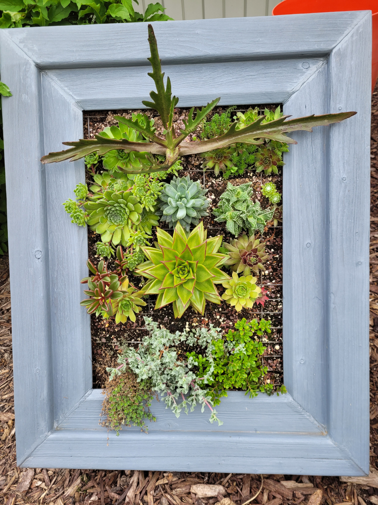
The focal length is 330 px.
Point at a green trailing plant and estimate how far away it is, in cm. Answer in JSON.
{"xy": [190, 126], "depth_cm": 40.3}
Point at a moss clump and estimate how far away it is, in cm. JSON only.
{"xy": [127, 402], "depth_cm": 44.6}
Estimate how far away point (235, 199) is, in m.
0.446
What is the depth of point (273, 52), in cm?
43.6
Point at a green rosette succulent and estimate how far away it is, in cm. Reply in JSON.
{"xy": [183, 269], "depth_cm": 43.4}
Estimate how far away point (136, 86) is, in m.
0.453
